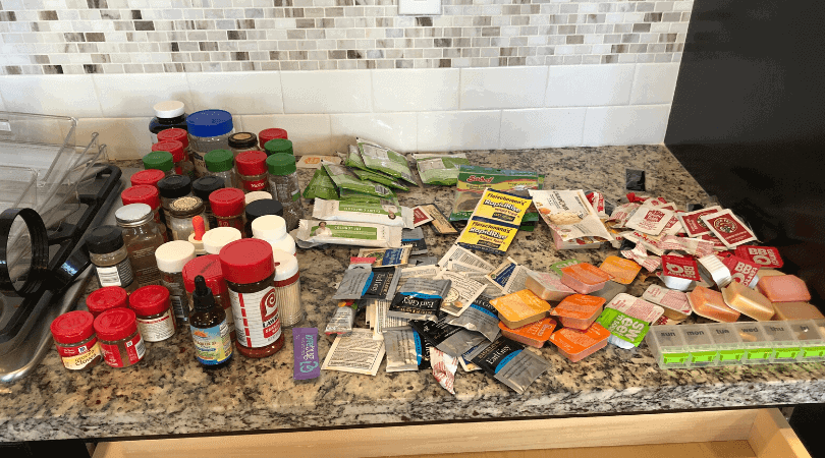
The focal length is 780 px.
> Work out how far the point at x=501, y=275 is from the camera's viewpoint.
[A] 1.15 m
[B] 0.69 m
[A]
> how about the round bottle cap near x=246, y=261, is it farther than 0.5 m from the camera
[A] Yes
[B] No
[A]
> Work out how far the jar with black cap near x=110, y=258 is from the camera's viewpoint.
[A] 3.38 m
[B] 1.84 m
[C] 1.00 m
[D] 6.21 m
[C]
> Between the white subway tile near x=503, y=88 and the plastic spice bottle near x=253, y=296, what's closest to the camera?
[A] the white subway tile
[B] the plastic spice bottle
[B]
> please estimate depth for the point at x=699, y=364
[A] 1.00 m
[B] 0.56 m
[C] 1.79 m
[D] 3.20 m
[A]
